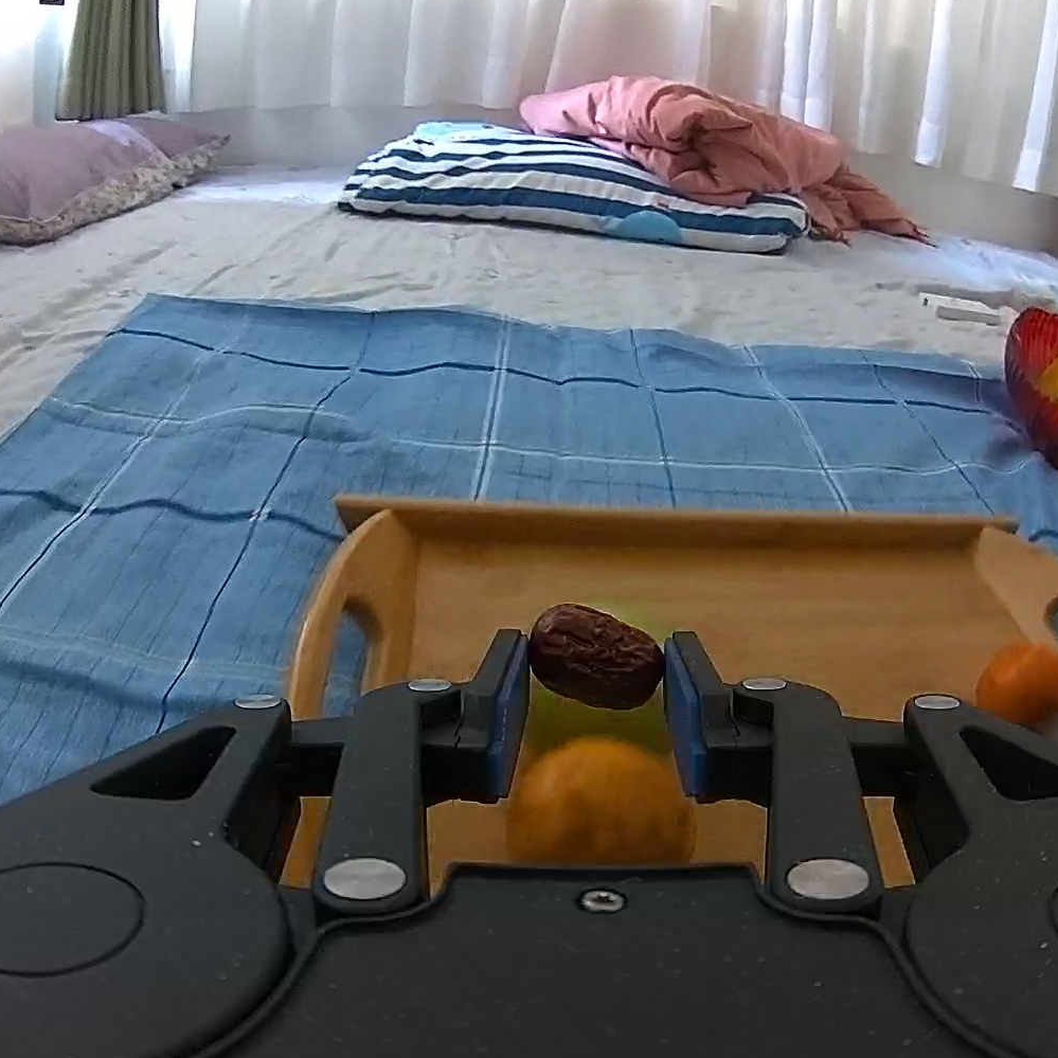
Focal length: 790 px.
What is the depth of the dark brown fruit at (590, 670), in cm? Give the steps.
Real size: about 1.8 cm
Edge pixels: (579, 701), (610, 616)
Size in the image = sqrt((610 - 579)^2 + (701 - 616)^2) = 90 px
Distance = focal length * real size / size in the image = 790 * 1.8 / 90 = 15.8 cm
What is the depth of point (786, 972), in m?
0.049
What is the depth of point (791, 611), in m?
0.356
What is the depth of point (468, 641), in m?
0.315
